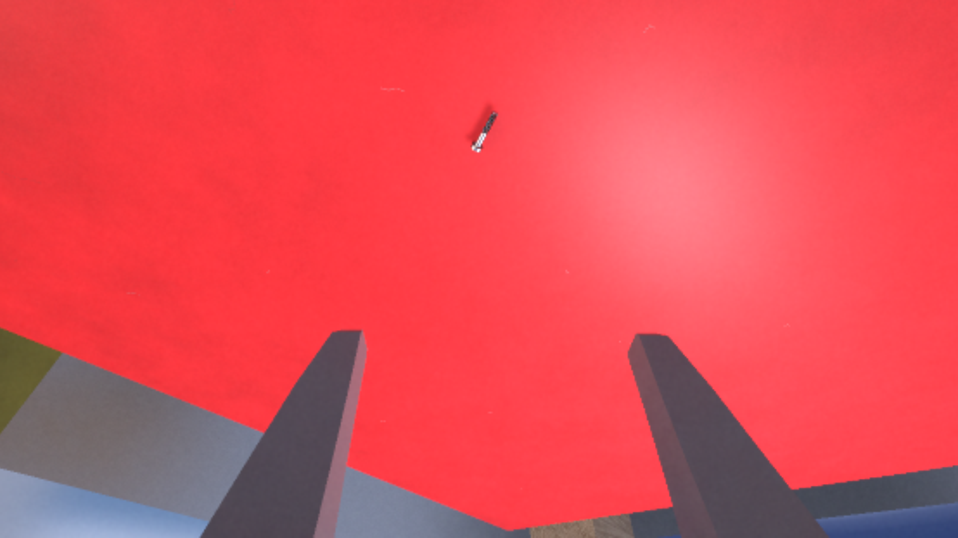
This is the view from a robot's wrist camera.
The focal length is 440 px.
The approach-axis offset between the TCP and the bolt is 11.0 cm.
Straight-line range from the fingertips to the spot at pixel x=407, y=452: 42.9 cm.
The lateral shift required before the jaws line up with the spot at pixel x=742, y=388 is 22.1 cm to the right.
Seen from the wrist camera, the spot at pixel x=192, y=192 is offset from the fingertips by 15.2 cm to the left.
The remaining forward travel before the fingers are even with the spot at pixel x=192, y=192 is 11.9 cm.
